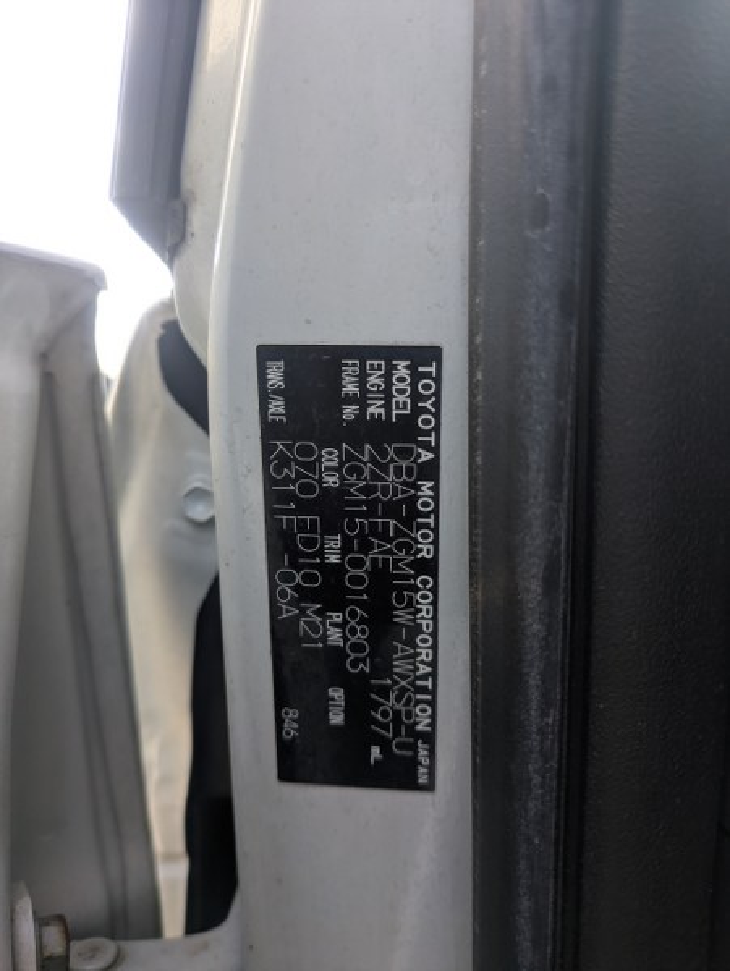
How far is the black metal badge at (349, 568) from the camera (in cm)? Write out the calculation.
Endpoints: (349, 345), (349, 786)
Physical span ≈ 10.2 cm
Span in pixels = 786 - 345 = 441 px
Focal length ≈ 700 px
Distance = focal length × physical span / span in pixels = 700 × 10.2 / 441 = 16.2 cm
